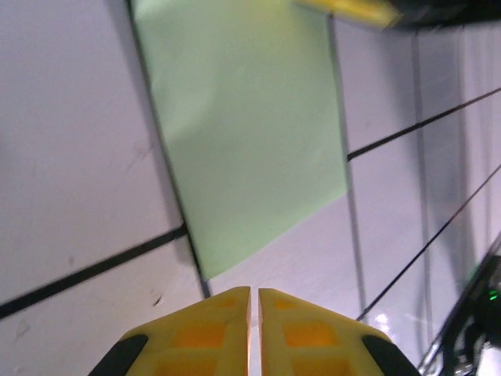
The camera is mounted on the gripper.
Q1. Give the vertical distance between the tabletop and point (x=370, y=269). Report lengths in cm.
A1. 0.0

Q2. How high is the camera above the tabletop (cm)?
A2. 9.4

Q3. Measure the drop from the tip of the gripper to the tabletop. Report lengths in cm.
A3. 2.7

